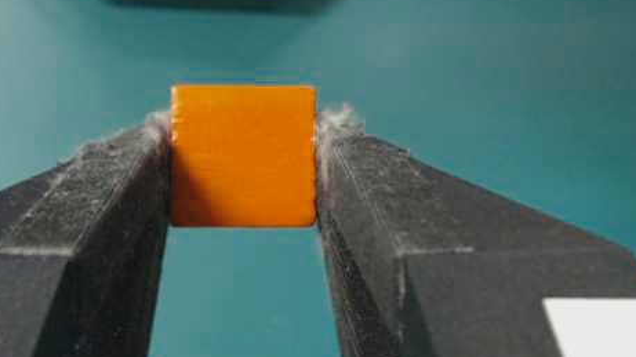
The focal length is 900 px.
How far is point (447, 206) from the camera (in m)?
0.10
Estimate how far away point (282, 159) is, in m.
0.16
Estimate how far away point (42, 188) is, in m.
0.11
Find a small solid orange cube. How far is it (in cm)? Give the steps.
Location: (242, 155)
Endpoints: (242, 86), (242, 226)
Size in the image = 226 - 86 = 140 px
Real size ~ 2.5 cm
Distance = focal length * real size / size in the image = 900 * 2.5 / 140 = 16.1 cm
